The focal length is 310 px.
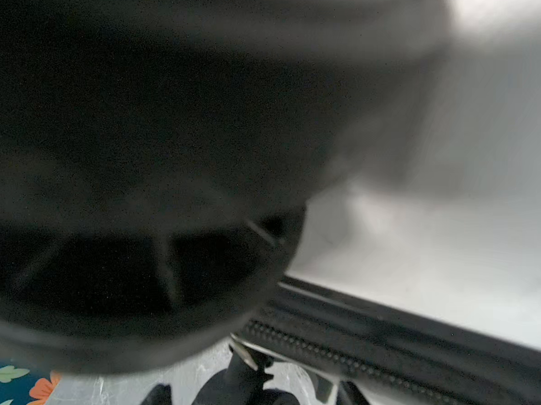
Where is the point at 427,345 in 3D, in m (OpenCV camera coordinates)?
(0.044, 0.038, 0.087)

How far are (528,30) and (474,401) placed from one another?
0.075 meters

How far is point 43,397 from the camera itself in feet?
1.754

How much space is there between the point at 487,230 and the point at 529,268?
0.010 meters

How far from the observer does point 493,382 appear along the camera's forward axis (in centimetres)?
7.3

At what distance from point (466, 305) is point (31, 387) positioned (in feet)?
2.401

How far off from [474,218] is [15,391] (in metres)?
0.741

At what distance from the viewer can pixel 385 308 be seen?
0.086 metres

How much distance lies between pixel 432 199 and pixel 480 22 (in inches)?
1.10

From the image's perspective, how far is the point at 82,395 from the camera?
0.444 m

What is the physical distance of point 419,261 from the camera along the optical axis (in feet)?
0.233

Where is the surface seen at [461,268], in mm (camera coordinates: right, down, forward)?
(40, 13, 67)

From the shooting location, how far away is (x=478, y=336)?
7.4cm

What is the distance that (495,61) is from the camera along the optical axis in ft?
0.157

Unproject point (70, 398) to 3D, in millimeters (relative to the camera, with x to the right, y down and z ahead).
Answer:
(-319, 294, 451)

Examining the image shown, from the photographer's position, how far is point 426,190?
0.062m

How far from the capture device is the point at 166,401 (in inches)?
3.21
